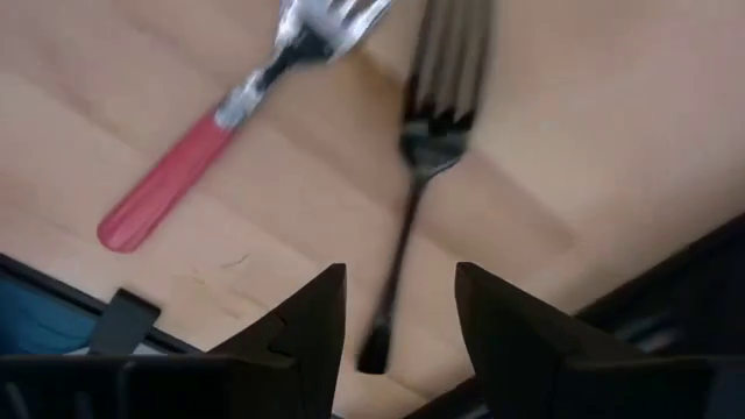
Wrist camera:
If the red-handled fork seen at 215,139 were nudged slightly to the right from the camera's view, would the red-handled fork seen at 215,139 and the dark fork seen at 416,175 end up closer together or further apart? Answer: closer together
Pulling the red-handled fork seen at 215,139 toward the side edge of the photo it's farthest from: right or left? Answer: right
